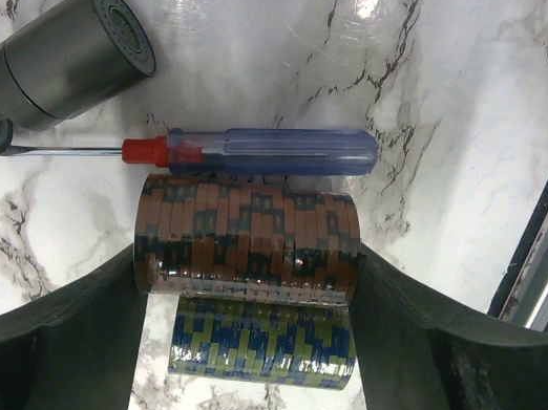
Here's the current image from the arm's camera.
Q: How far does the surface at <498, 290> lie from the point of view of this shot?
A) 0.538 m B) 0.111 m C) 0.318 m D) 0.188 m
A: D) 0.188 m
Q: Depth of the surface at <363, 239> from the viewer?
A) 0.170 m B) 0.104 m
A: A) 0.170 m
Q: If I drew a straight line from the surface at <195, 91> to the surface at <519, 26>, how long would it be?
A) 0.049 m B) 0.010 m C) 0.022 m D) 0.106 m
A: D) 0.106 m
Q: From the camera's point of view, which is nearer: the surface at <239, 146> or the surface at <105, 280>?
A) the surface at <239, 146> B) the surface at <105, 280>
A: B) the surface at <105, 280>
